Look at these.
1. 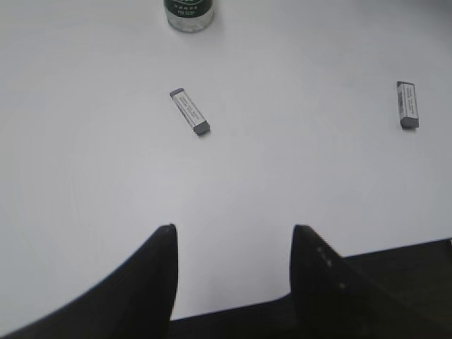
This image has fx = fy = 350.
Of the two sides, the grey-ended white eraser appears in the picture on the right.
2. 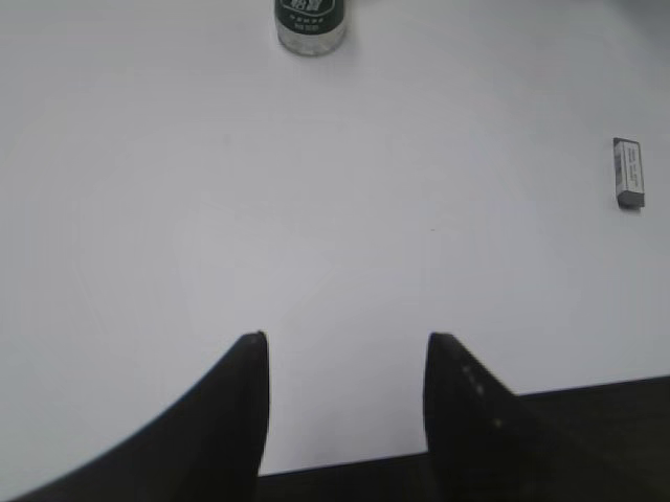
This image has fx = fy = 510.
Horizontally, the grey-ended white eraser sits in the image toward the right.
